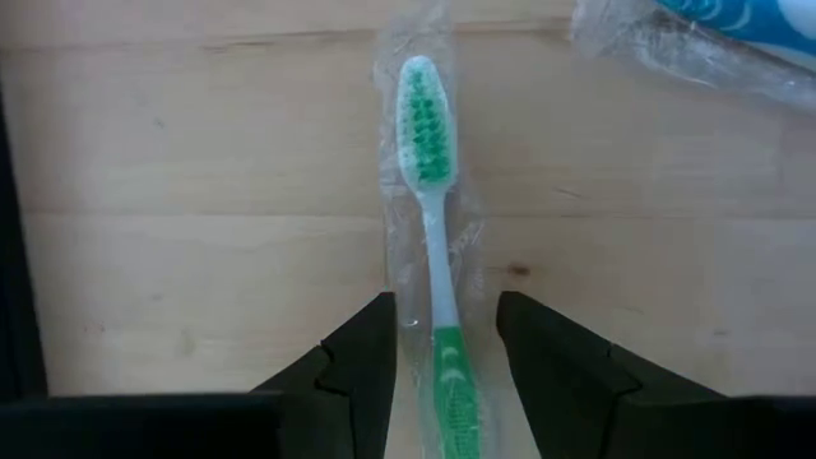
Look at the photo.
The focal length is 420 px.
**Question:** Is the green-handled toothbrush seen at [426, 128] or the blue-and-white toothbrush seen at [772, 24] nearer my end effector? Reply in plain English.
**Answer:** The nearer one: the green-handled toothbrush.

